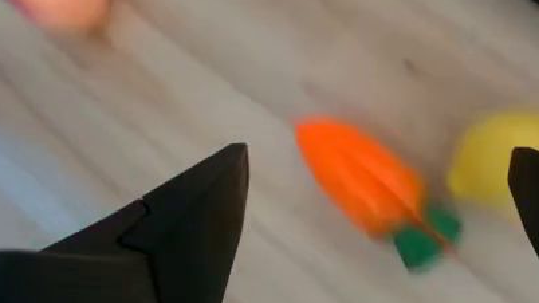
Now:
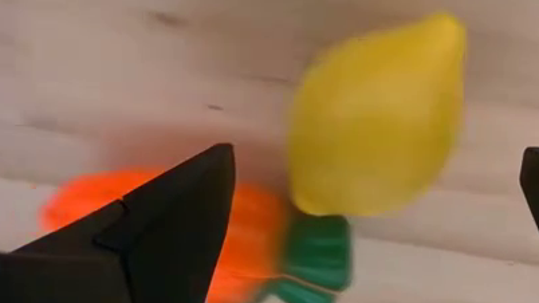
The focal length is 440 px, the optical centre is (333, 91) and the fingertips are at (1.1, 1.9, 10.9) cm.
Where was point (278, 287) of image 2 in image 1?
[410, 229]
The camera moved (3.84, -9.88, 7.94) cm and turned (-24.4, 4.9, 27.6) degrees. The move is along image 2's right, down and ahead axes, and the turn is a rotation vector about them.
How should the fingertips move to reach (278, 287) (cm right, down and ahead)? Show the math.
Match in image 1: (410, 229)
Lens distortion: small
With the camera's turn undone = (410, 229) rotated by (24.4, -4.9, -27.6) degrees = (380, 3)
Parallax in y = 3 - 287 = -284 px
Pixels from centre = 3 - 91 = -88 px
Depth = (focal length · move down - pixels from centre · move ahead) / parallax = (440 · (-9.88) - (-88) · 7.94) / (-284) = (-4347.2 - (-698.72)) / (-284) = -3648.48 / (-284) = 12.8 cm
Right of the camera = (x - centre x) · depth / focal length = (278 - 333) · 12.8 / 440 = -1.6 cm
Down from the camera = (y - centre y) · depth / focal length = (287 - 91) · 12.8 / 440 = 5.7 cm
From the fingertips = (right, down, depth) - fingertips = (-1.6, 5.7, 12.8) - (1.1, 1.9, 10.9) = (-2.7, 3.8, 1.9) cm
Between the fingers? no
